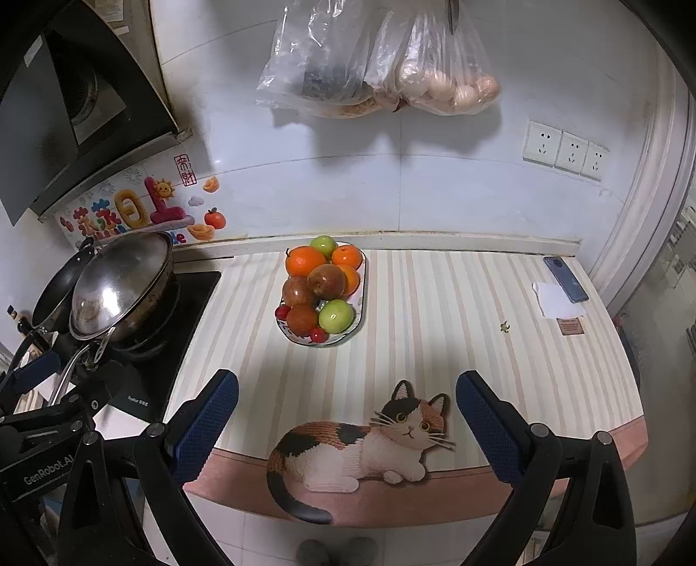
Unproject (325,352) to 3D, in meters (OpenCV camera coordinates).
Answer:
(-0.036, 0.100, 0.462)

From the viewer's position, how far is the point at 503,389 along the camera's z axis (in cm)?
37.8

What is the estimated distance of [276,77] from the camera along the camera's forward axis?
24.8 cm

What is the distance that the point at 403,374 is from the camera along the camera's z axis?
16.57 inches

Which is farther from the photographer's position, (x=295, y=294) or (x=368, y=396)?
(x=295, y=294)

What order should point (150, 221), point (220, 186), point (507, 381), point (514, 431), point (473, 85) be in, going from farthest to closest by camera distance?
point (150, 221)
point (220, 186)
point (507, 381)
point (473, 85)
point (514, 431)

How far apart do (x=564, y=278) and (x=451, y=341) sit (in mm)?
385

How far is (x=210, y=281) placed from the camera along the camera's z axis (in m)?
0.605

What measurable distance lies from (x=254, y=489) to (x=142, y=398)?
0.990 ft

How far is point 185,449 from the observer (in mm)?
66

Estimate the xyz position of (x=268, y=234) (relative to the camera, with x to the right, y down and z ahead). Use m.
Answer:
(-0.191, -0.150, 0.631)

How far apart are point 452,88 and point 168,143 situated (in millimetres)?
480

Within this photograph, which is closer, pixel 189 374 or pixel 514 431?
pixel 514 431

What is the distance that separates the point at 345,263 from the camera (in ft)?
1.782

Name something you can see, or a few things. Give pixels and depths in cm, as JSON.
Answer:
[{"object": "oval white plate", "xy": [360, 322], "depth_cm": 49.8}, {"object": "lidded wok", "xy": [122, 283], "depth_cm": 38.3}, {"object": "phone", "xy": [566, 279], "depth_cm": 50.7}]

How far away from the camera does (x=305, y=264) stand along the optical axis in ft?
1.676

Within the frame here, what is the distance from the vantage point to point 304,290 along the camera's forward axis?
0.479 metres

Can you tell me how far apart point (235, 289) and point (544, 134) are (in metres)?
0.763
